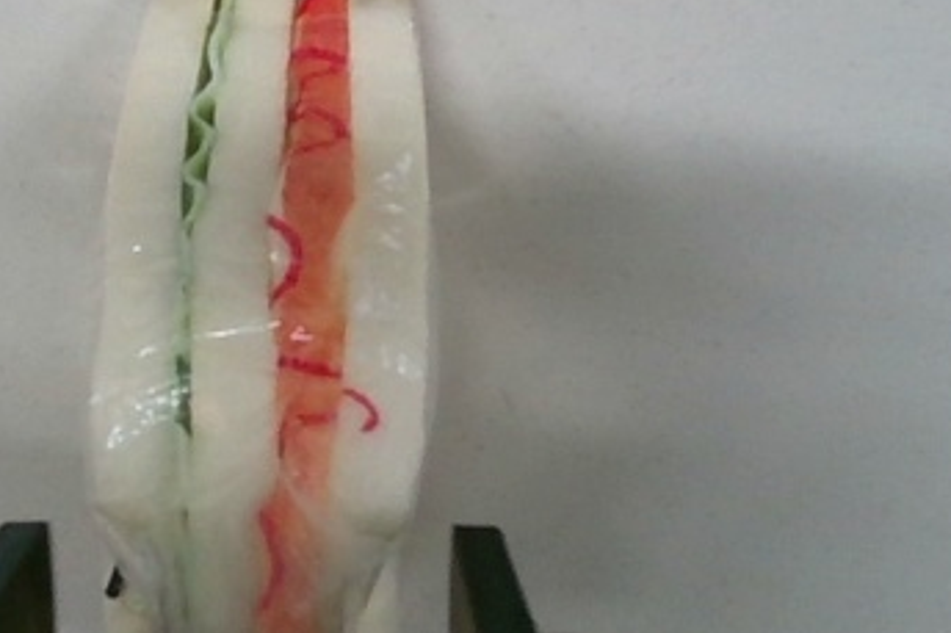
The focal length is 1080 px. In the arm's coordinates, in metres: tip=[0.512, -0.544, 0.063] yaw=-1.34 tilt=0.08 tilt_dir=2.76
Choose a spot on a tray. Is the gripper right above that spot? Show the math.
Tray: pixel (822, 56)
Spot straight below the gripper: (257, 567)
Error right in the image ≈ 0.101 m
Error up in the image ≈ 0.072 m
Image right, in the arm's axes = (cos(yaw), sin(yaw)) = (cos(-1.34), sin(-1.34)) = (0.229, -0.973)
Image up, in the arm's axes = (-sin(yaw), cos(yaw)) = (0.973, 0.229)
Move = error right * image right + error up * image up = 0.101 * (0.229, -0.973) + 0.072 * (0.973, 0.229) = (0.093, -0.082) m
New position = tip + move = (0.512, -0.544) + (0.093, -0.082) = (0.605, -0.626) m
Distance to move = sqrt(0.093^2 + (-0.082)^2) = 0.124 m
Lined up (within 0.02 m)? 0.124 >= 0.02, so no
